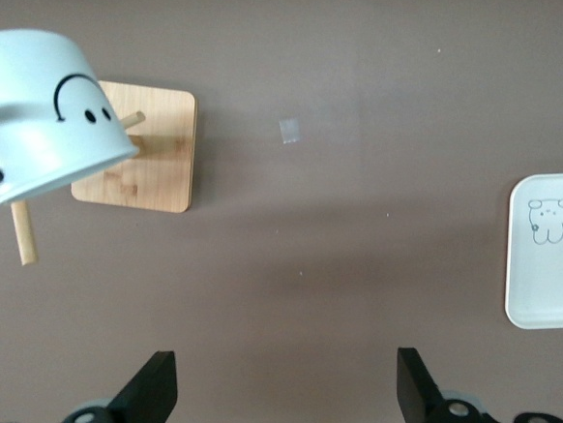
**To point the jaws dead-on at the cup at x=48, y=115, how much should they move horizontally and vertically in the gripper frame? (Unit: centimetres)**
15.1 to the left / 11.8 up

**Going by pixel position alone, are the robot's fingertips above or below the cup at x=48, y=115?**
below

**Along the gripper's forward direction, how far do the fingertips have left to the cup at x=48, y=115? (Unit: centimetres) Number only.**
7.2

